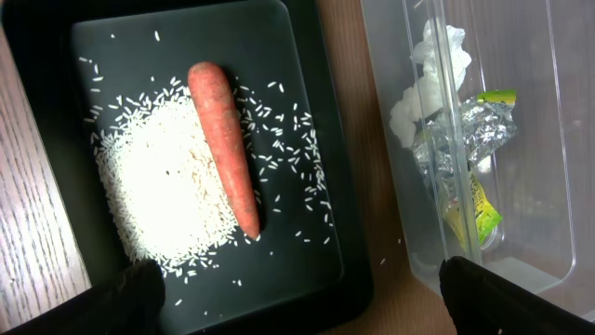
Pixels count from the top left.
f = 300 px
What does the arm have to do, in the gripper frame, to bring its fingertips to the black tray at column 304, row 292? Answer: Go 0.5 cm right, 14.4 cm down and 12.0 cm forward.
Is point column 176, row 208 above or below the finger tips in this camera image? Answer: Point column 176, row 208 appears above the finger tips in the camera image.
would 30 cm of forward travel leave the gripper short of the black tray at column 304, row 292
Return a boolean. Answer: false
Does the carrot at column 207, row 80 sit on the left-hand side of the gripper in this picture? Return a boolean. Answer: true
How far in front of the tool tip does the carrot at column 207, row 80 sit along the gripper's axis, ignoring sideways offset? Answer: About 15.0 cm along the axis.
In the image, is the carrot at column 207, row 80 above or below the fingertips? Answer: The carrot at column 207, row 80 appears above the fingertips in the image.
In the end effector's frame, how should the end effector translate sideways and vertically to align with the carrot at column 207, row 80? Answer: To line the gripper up with the carrot at column 207, row 80 in its own frame, it should move 6.5 cm left and 3.4 cm up.
